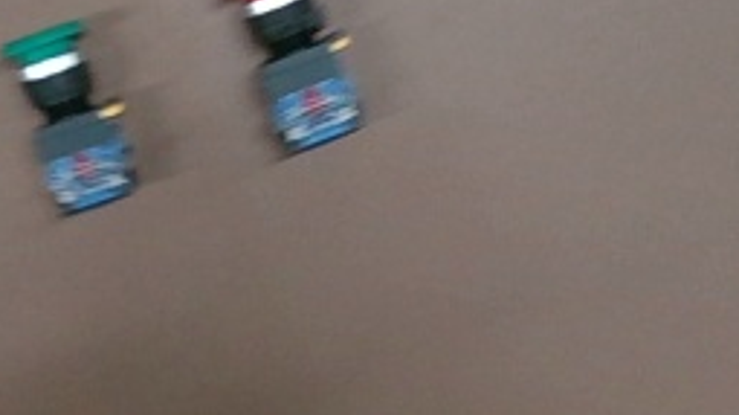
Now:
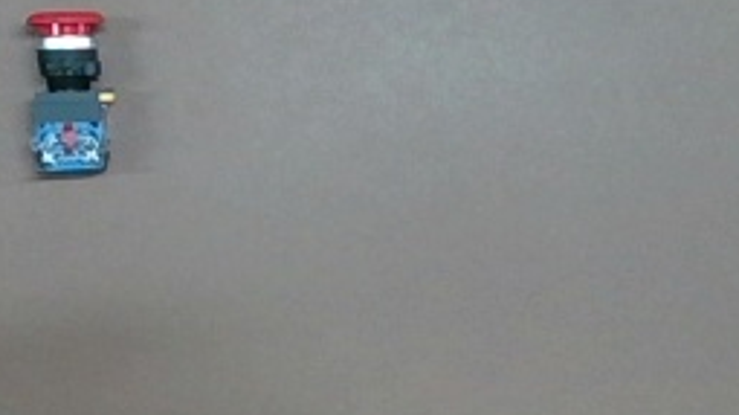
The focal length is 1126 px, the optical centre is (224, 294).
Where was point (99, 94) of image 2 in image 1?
[330, 43]
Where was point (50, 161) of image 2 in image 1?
[299, 136]
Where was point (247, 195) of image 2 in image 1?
[525, 99]
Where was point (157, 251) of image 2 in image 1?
[441, 193]
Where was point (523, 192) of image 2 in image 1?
out of view
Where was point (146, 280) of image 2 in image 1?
[438, 228]
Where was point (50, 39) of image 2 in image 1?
[258, 2]
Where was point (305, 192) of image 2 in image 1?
[591, 74]
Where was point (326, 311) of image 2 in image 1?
[651, 199]
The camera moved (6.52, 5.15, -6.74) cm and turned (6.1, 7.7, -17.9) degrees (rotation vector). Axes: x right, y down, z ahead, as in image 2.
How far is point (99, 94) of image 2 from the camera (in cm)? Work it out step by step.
Same point in image 1: (330, 43)
Lens distortion: small
Without the rotation = (330, 43) rotated by (-6.1, -7.7, 17.9) degrees = (232, 186)
Disparity in x = 232 − 99 = 133 px
Pixels from centre = 232 − 224 = 8 px
Depth = (focal length × move right − pixels from centre × move ahead) ÷ disparity = (1126 × 6.52 − 8 × (-6.74)) ÷ 133 = (7341.52 − (-53.92)) ÷ 133 = 7395.44 ÷ 133 = 55.6 cm
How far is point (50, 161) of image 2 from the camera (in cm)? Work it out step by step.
Same point in image 1: (299, 136)
Lens distortion: small
Without the rotation = (299, 136) rotated by (-6.1, -7.7, 17.9) degrees = (176, 262)
Disparity in x = 176 − 50 = 126 px
Pixels from centre = 176 − 224 = -48 px
Depth = (focal length × move right − pixels from centre × move ahead) ÷ disparity = (1126 × 6.52 − (-48) × (-6.74)) ÷ 126 = (7341.52 − 323.52) ÷ 126 = 7018 ÷ 126 = 55.7 cm
